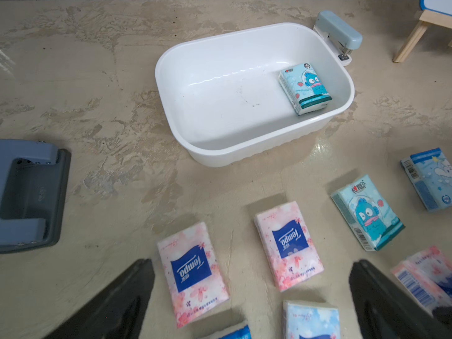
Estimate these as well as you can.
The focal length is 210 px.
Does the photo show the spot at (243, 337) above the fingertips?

no

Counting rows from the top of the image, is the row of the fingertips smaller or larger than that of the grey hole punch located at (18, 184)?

larger

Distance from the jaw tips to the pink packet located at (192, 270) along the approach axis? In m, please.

about 0.066 m

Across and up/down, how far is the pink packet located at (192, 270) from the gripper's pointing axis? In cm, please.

left by 5.8 cm, then down by 9.5 cm

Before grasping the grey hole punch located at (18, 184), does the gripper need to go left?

yes

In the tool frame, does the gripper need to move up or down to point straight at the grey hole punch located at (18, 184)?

down

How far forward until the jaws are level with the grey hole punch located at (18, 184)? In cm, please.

about 12.6 cm

